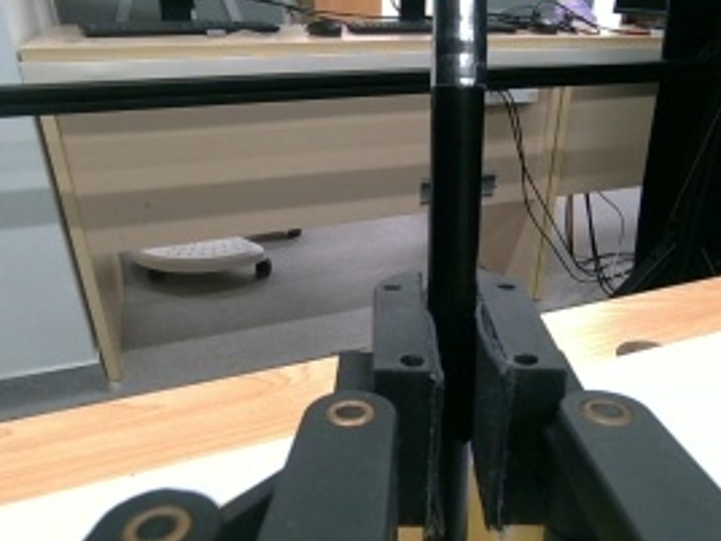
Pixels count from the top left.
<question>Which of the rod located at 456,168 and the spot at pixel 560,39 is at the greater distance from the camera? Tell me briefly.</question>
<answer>The spot at pixel 560,39, it's more distant.</answer>
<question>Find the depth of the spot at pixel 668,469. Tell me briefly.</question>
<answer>0.06 m, roughly.</answer>
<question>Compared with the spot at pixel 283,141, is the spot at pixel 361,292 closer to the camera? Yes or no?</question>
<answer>no</answer>
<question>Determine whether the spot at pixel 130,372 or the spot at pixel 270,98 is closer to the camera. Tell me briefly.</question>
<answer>Should be the spot at pixel 270,98.</answer>
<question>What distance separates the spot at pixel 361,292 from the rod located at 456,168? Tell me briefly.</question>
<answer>Roughly 1.71 m.</answer>
